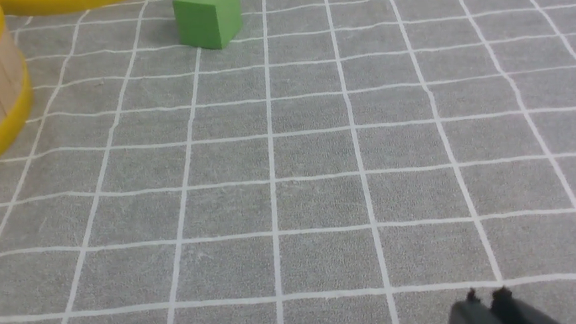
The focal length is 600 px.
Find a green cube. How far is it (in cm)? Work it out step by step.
Position in the image: (207, 6)
Edge pixels: (175, 17), (241, 11)
Size in pixels = √((241 - 175)² + (17 - 11)²) = 66 px
True size ≈ 4.9 cm
Depth = focal length · true size / size in pixels = 600 · 4.9 / 66 = 44.5 cm
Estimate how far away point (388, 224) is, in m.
0.300
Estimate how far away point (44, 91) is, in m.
0.429
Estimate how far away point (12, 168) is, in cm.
36.8
